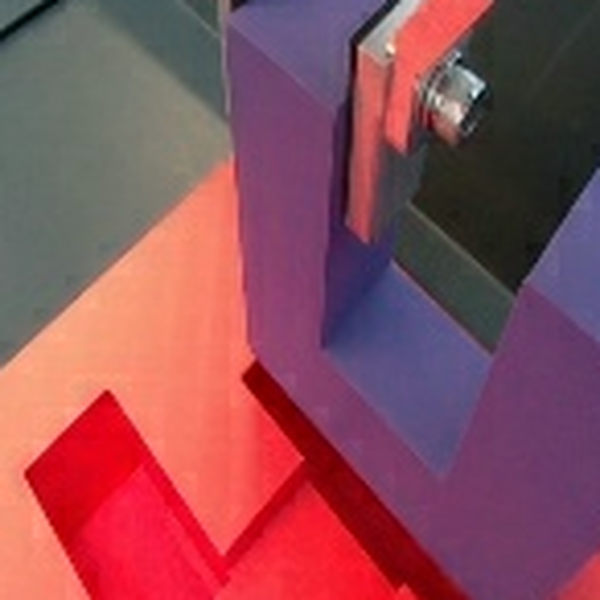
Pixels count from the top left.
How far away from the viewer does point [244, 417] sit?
Somewhere near 21.1 centimeters.
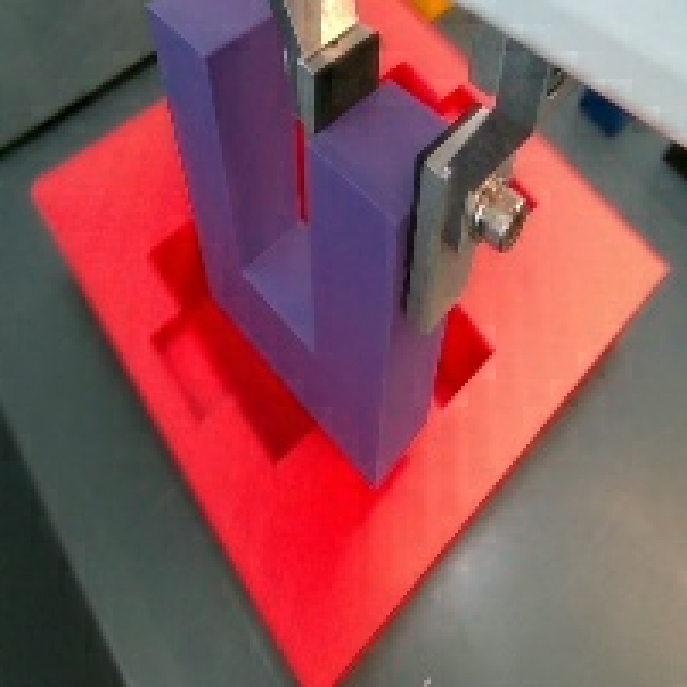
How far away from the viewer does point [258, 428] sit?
Somewhere near 27.5 centimeters.
